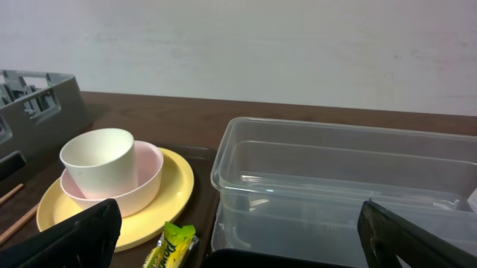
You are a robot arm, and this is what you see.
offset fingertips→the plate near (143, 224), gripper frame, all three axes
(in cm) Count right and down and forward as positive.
-11.0, +14.4, +14.1
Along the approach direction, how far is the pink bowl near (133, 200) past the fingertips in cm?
14.9
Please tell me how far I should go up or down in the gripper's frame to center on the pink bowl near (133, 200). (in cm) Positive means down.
+11.6
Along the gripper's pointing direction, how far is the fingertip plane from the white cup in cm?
18.0
